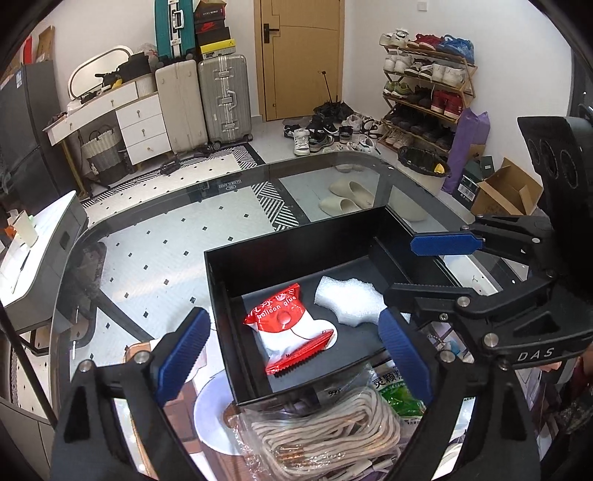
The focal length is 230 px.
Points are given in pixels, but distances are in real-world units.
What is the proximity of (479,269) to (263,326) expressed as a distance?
29.5cm

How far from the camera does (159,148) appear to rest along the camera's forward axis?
4.517 ft

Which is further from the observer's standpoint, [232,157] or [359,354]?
[232,157]

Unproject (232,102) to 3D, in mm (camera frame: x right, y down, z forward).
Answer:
(-453, -1031, 1352)

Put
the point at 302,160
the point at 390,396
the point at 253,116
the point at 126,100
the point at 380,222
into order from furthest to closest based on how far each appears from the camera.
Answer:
the point at 253,116 → the point at 126,100 → the point at 302,160 → the point at 380,222 → the point at 390,396

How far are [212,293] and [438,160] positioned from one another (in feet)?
3.453

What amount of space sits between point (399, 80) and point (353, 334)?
1.881 metres

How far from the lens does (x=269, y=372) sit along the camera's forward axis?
0.160 metres

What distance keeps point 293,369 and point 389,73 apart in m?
1.840

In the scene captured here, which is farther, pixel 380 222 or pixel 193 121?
pixel 193 121

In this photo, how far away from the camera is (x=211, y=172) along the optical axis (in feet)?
4.289

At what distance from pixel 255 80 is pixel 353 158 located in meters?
1.876

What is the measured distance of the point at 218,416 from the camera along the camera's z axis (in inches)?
5.52

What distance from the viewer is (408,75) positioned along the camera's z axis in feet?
3.410

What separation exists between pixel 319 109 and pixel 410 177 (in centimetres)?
195.4

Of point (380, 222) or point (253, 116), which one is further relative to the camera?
point (253, 116)

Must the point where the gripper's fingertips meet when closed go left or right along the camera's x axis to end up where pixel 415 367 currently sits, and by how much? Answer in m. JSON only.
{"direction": "right", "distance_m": 0.044}

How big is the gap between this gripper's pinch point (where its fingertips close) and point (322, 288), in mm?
77

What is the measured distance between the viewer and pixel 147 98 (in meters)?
1.066

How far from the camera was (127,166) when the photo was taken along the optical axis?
136.7 cm

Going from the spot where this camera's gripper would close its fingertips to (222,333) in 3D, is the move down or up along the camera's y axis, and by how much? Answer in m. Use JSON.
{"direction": "down", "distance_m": 0.020}

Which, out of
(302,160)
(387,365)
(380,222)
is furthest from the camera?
(302,160)

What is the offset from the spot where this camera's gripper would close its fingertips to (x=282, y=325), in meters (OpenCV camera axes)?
(-0.010, 0.030, 0.046)

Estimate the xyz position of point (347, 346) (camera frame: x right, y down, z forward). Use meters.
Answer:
(0.046, 0.089, 0.184)

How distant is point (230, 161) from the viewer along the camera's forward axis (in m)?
1.406

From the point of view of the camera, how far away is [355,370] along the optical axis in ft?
0.412

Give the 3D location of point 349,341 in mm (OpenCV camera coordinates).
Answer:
(49, 85, 187)
